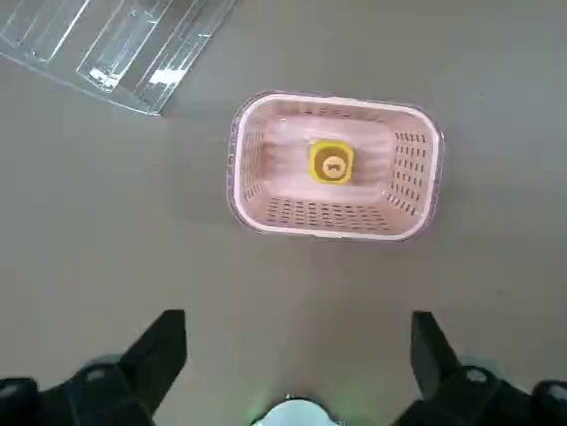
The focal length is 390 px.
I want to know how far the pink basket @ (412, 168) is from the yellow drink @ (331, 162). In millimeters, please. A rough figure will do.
182 millimetres
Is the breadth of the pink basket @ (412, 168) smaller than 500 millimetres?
yes
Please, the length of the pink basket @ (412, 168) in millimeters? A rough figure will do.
301 millimetres
